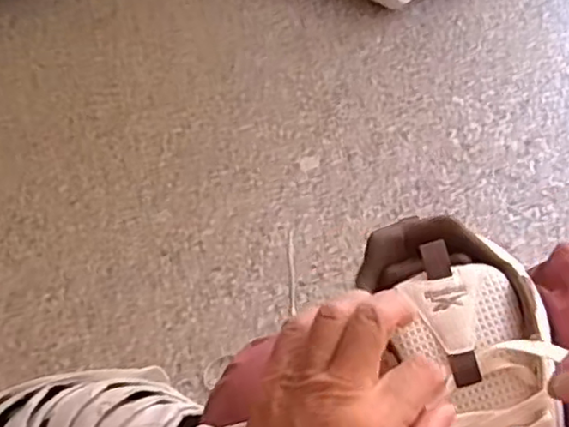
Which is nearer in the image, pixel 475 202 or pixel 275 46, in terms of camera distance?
pixel 475 202

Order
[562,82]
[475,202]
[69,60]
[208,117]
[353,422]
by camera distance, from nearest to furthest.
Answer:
[353,422] < [475,202] < [562,82] < [208,117] < [69,60]

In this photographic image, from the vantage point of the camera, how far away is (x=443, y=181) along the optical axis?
97.8cm

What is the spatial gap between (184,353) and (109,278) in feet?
0.612

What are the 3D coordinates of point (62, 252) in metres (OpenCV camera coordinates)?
(-0.346, 0.059, 1.046)

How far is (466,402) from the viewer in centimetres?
34.9

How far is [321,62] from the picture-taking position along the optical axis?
1186 millimetres

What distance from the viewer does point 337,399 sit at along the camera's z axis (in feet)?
0.952

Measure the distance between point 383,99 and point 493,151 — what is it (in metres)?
0.221

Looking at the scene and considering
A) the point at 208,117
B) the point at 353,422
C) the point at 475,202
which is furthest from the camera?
the point at 208,117

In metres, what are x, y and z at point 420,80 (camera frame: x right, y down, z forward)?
(0.247, -0.241, 1.113)

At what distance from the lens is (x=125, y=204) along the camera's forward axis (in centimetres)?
108.7

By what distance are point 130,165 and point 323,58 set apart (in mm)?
405

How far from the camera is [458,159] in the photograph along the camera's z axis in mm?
999

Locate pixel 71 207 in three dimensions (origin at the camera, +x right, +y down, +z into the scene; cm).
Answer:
(-35.2, -1.2, 110.3)

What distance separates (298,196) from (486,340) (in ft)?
2.231

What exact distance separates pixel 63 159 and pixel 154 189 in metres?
0.199

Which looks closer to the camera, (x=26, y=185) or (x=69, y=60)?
(x=26, y=185)

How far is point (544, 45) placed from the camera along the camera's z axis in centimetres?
110.7

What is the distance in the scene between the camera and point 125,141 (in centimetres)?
117.3

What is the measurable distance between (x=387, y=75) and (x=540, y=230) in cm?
41.1

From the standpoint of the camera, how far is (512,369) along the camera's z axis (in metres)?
0.350

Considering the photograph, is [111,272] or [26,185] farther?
[26,185]
